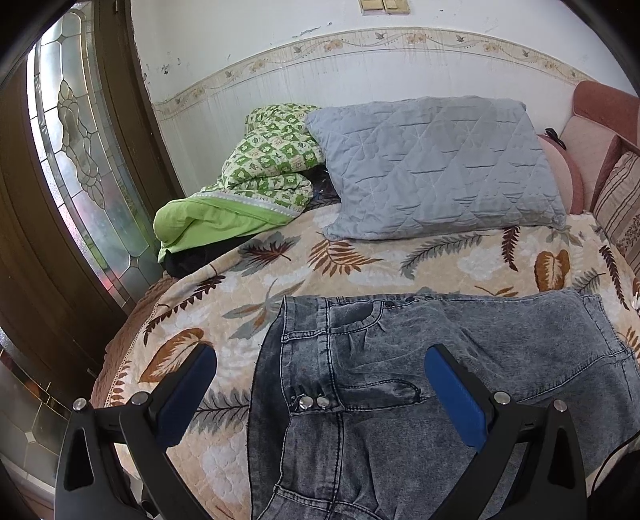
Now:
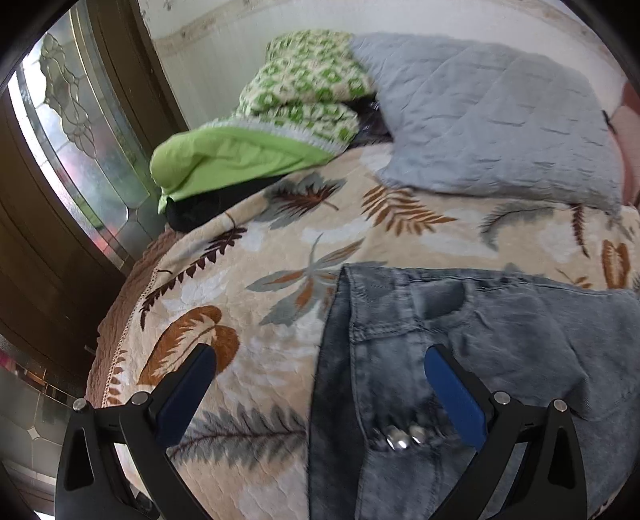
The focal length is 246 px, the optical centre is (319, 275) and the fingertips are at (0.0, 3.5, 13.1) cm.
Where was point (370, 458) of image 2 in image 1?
[291, 420]
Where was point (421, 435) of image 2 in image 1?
[326, 404]
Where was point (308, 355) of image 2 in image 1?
[256, 354]
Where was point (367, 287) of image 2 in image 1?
[296, 309]
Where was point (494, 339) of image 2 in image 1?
[388, 339]
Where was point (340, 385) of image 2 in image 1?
[273, 369]
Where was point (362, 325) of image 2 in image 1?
[289, 332]
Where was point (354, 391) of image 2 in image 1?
[281, 372]
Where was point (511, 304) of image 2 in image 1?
[408, 314]
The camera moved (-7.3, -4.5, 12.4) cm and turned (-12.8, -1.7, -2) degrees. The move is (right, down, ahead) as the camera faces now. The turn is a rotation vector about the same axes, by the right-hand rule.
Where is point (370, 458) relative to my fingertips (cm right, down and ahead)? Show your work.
In image 1: (291, 420)
Lens distortion: too large to triangulate
Depth by eye ≈ 16.0 cm
Right of the camera ≈ 4.3 cm
Down from the camera ≈ 15.3 cm
From the fingertips = (right, down, depth) - fingertips = (4.3, 15.3, 16.0) - (0.0, 3.5, 13.1) = (4.3, 11.8, 2.9) cm
Between the fingers? no
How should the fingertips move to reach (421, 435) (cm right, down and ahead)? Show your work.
In image 1: (326, 404)
Lens distortion: too large to triangulate
Depth by eye ≈ 15.7 cm
Right of the camera ≈ 8.3 cm
Down from the camera ≈ 13.1 cm
From the fingertips = (right, down, depth) - fingertips = (8.3, 13.1, 15.7) - (0.0, 3.5, 13.1) = (8.3, 9.6, 2.6) cm
Between the fingers? no
